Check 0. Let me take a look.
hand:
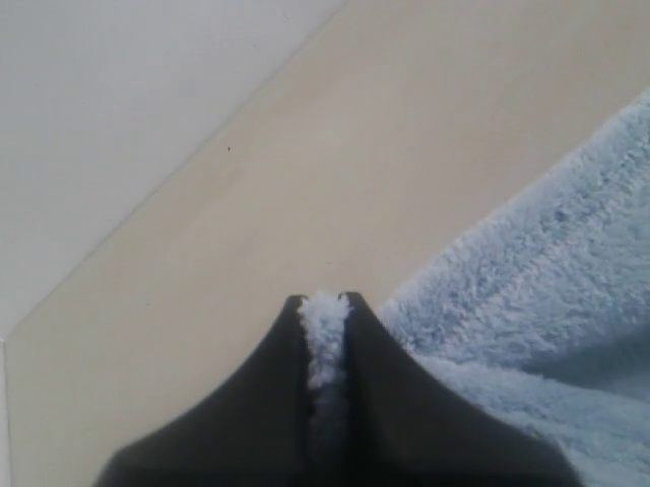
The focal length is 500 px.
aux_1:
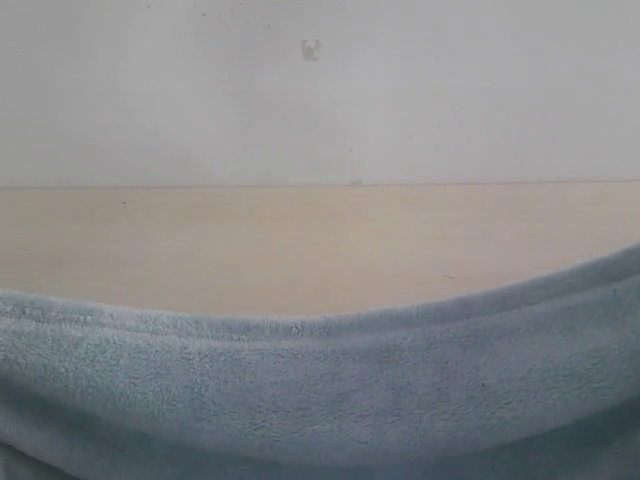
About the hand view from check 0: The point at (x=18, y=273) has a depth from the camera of 0.662 meters.
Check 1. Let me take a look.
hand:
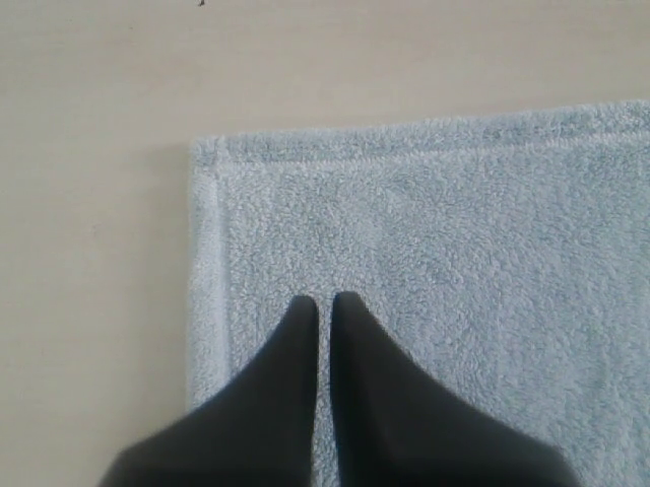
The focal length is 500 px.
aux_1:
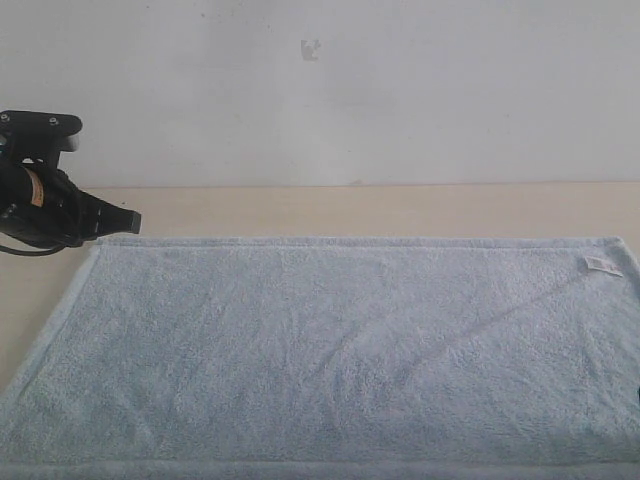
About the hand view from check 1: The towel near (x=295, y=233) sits 0.250 meters from the camera.
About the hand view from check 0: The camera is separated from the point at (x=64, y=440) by 0.569 meters.
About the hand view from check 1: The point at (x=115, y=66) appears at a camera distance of 0.303 meters.
